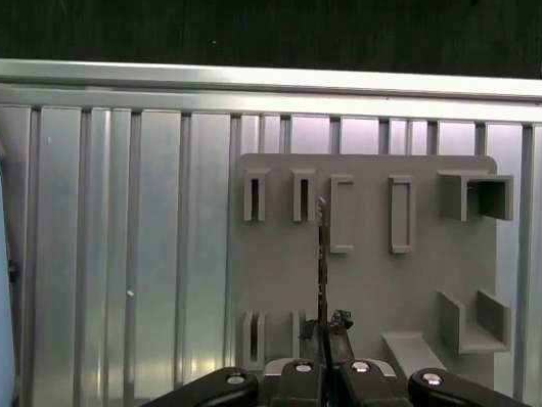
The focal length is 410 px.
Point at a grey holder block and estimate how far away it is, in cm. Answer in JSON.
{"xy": [473, 192], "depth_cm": 32.0}
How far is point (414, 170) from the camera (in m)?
0.320
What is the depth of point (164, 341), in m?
0.322
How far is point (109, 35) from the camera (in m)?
1.135
